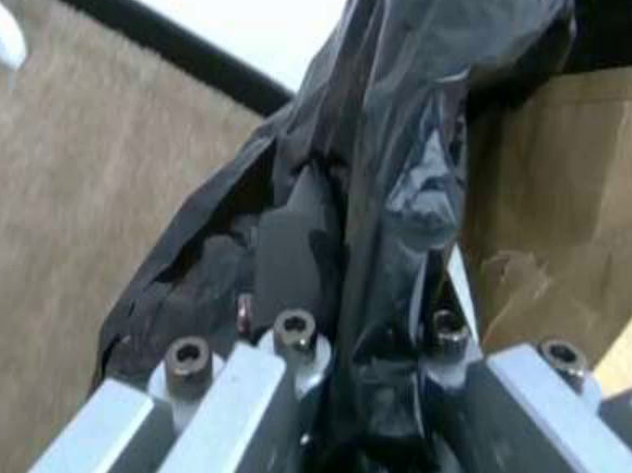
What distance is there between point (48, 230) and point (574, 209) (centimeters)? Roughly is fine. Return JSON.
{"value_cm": 55}
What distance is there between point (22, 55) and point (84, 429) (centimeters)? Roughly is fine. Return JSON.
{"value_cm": 66}
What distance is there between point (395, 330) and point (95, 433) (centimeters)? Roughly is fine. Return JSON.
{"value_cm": 5}
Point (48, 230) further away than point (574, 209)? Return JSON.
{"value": true}
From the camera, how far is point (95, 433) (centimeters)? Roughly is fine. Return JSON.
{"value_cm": 7}
